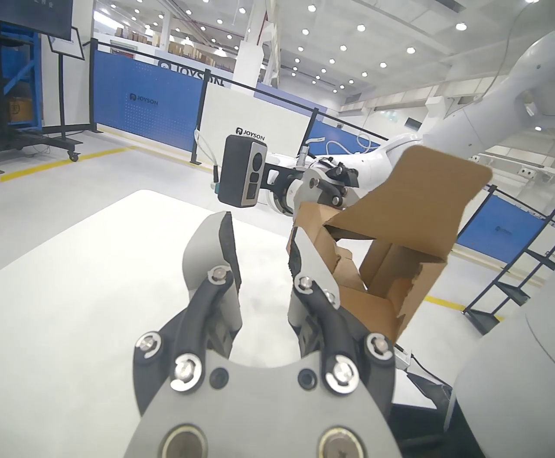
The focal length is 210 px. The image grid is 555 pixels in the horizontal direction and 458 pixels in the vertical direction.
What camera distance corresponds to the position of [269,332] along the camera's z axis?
1.169 feet

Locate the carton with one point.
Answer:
[390, 260]

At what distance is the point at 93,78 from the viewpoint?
8.371ft

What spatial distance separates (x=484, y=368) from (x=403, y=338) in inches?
49.46

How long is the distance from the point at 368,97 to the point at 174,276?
281.73 inches

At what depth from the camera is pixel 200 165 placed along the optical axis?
121.48 inches

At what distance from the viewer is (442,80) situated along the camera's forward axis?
4.158m

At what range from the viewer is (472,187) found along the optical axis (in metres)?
0.086

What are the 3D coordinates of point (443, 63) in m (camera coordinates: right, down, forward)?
(3.770, -3.581, 3.971)

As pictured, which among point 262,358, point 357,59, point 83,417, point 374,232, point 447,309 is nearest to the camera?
point 374,232

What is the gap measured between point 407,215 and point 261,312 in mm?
334

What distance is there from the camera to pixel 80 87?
2468mm

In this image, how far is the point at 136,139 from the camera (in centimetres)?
297.0

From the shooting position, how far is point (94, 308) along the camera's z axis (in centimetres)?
28.4

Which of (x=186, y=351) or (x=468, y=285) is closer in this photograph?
(x=186, y=351)

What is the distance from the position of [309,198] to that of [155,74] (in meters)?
3.364

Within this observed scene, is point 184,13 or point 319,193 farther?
point 184,13

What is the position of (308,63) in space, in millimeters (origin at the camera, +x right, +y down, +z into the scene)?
(1177, -4636, 5481)
